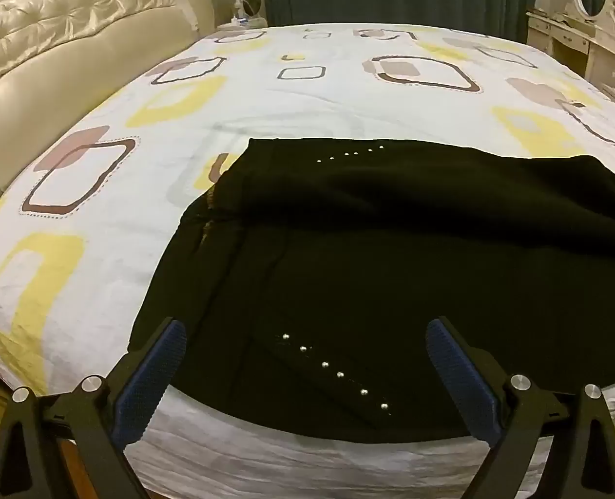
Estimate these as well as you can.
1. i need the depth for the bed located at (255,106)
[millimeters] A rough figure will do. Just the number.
479
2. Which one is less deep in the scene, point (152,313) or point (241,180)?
point (152,313)
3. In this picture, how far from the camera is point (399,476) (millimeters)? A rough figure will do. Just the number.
140
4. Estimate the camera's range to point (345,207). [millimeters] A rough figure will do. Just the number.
251
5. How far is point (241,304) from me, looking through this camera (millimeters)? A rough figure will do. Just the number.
214
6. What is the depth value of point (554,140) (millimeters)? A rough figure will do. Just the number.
353
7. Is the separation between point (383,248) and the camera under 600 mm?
Yes.
